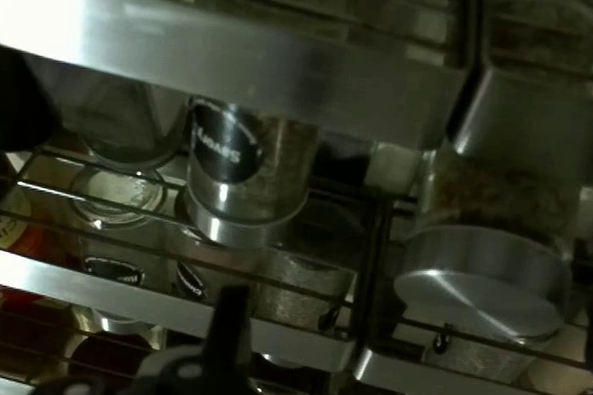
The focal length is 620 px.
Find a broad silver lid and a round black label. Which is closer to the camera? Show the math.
Broad silver lid: pixel (482, 277), depth ~ 14.7 cm
Round black label: pixel (224, 144), depth ~ 18.6 cm
Comparison: 14.7 < 18.6
Closer: broad silver lid
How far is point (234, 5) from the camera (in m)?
0.150
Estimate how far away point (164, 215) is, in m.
0.266
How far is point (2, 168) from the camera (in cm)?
27.4
